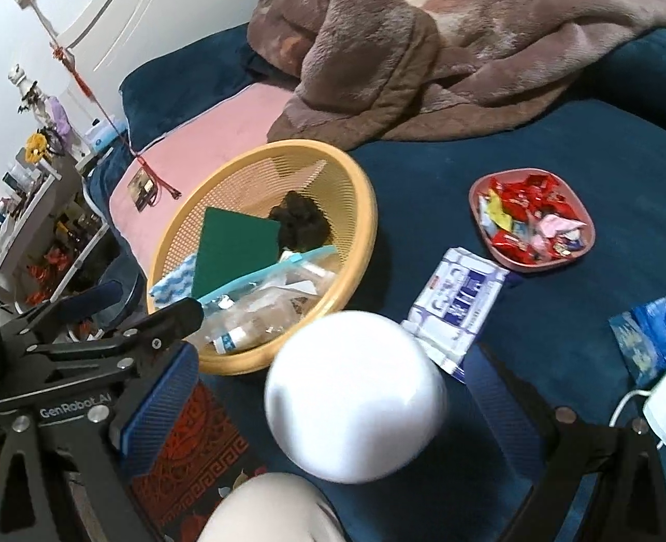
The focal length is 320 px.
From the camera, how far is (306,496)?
9.72 inches

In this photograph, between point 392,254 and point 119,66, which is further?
point 119,66

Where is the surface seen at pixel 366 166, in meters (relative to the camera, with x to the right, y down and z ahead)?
(0.050, -0.154, 0.453)

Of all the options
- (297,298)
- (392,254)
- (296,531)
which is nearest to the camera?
(296,531)

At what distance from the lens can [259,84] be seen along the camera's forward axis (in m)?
0.762

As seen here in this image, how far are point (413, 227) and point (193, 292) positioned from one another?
265 millimetres

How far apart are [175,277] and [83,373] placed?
0.248 metres

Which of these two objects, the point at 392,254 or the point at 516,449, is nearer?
the point at 516,449

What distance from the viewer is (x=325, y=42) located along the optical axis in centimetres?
35.0

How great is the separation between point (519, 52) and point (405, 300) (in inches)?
18.00

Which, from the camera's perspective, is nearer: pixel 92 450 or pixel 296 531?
pixel 92 450

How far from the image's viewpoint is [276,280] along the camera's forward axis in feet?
1.088

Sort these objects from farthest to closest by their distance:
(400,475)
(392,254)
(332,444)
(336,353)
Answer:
(392,254)
(400,475)
(336,353)
(332,444)

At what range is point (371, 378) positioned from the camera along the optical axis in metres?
0.156

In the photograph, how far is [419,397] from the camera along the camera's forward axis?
14.8 centimetres

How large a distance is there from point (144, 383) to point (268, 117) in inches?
27.10

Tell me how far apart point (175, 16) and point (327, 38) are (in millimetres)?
896

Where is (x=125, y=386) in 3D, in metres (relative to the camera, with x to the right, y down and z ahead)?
(-0.082, 0.047, 0.101)

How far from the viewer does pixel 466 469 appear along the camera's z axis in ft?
0.728

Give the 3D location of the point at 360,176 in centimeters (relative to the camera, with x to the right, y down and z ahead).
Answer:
(2.6, -8.9, 29.1)

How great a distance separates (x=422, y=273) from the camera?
13.24 inches

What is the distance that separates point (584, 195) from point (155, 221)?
29.50 inches

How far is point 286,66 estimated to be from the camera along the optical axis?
0.585m
